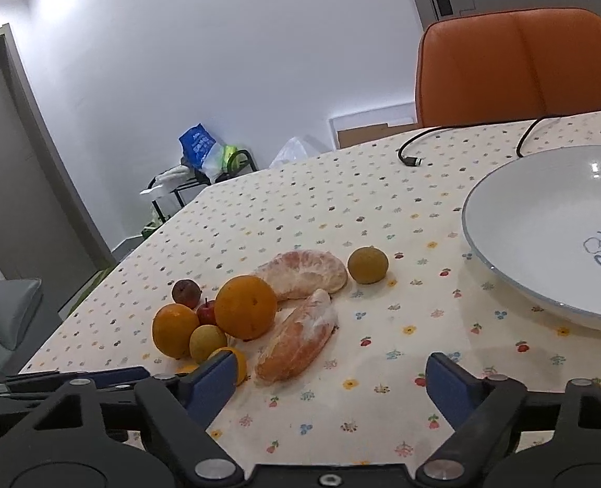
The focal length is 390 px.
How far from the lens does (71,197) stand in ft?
7.683

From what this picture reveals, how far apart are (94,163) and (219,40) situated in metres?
1.342

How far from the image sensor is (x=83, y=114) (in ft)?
7.315

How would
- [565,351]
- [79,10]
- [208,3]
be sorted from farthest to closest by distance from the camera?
1. [79,10]
2. [208,3]
3. [565,351]

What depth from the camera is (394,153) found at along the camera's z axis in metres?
0.471

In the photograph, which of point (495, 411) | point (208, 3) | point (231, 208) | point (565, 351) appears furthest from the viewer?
point (208, 3)

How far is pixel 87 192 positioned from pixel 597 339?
2.906 m

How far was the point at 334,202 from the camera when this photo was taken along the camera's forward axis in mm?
399

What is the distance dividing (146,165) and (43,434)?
96.19 inches

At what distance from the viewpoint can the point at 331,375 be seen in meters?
0.202

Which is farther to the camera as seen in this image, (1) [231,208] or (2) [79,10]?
(2) [79,10]

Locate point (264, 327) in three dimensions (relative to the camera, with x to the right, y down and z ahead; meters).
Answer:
(-0.024, 0.054, 0.251)

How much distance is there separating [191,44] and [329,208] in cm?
176.8

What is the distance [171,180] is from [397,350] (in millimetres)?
1983

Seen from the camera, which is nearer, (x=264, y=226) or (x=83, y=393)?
(x=83, y=393)

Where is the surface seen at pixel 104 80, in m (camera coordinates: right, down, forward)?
(-1.210, -1.006, 2.022)

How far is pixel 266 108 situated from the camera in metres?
1.811

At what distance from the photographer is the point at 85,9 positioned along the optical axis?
1781 millimetres

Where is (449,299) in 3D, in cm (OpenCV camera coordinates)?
(8.7, 3.2, 21.6)

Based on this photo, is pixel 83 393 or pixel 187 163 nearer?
pixel 83 393

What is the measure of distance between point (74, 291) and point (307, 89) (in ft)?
6.844

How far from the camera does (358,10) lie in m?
1.411

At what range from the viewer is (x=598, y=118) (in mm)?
365
